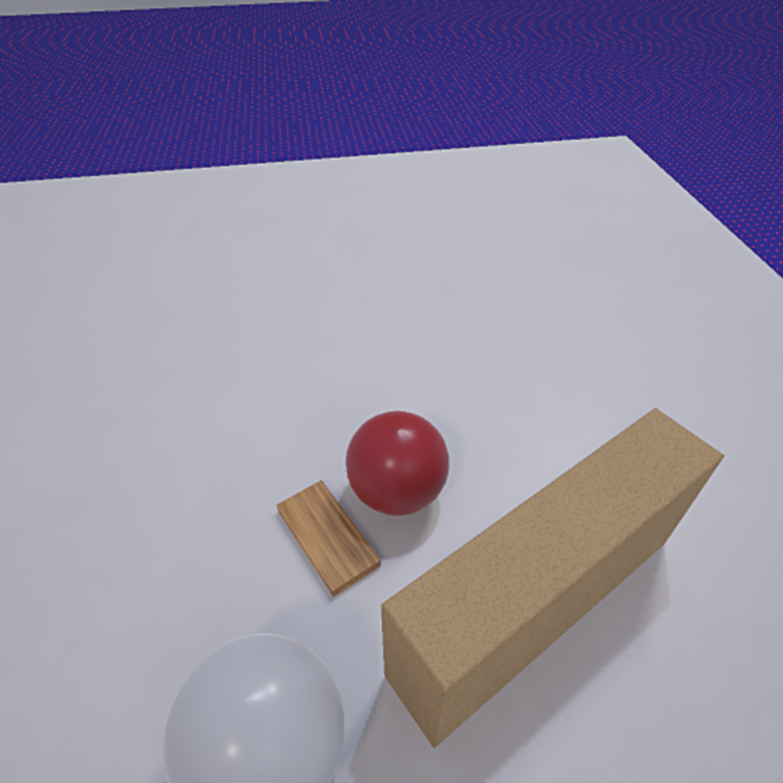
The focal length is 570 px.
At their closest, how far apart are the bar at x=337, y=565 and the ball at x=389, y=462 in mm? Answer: 12
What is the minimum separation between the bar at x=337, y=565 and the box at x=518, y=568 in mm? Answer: 45
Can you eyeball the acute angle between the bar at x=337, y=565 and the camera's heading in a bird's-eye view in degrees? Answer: 34
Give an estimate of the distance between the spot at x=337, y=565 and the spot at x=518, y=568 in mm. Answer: 111
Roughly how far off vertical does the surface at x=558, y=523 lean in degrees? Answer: 90
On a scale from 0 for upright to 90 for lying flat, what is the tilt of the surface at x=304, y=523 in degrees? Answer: 90
